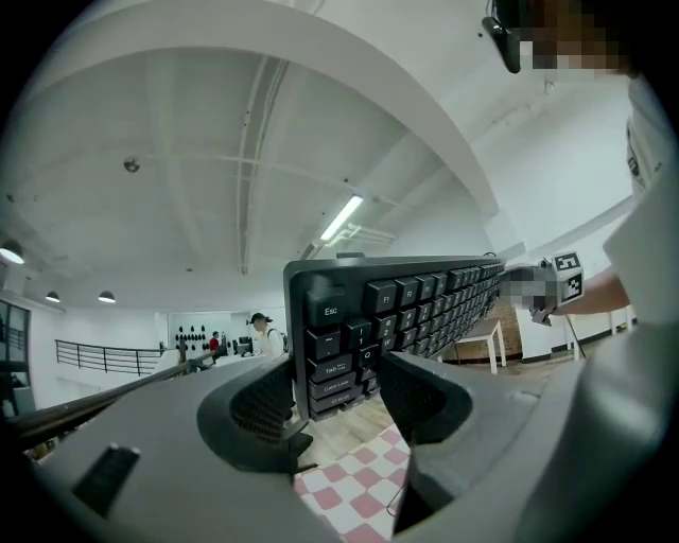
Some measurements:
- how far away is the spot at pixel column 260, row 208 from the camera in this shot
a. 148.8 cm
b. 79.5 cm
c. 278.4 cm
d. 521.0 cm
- c
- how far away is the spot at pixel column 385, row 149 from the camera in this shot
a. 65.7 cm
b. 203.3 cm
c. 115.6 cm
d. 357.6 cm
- b
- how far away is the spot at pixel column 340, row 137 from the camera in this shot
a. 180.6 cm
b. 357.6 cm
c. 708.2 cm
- a
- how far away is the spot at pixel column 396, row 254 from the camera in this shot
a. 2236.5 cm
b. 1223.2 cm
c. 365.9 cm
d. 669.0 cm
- c
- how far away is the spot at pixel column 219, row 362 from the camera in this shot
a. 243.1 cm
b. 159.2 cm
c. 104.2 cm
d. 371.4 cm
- b
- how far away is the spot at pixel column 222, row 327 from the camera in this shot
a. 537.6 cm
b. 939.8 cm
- a
